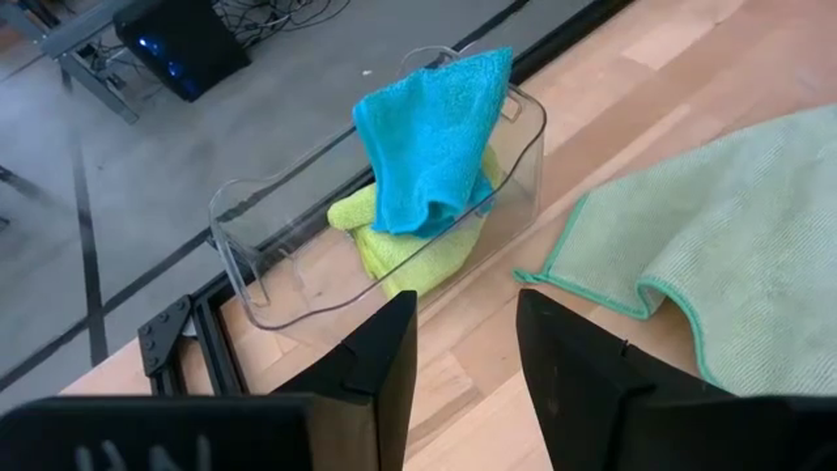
> Using clock directions with 12 straight ahead, is the lime green towel at (704, 230) nearer 3 o'clock or 9 o'clock for someone behind the camera facing the same way?
3 o'clock
> Which side should I shove the lime green towel at (704, 230) from, right or left, so it slides out of the frame across the closer side edge?
left
